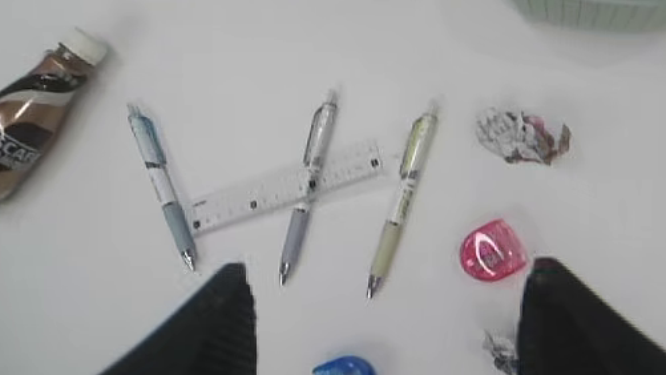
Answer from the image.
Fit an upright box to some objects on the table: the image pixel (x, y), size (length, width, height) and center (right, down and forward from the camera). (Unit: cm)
- crumpled candy wrapper: [516, 136]; [6.4, 3.5, 2.7]; [12.9, -3.5, 43.7] cm

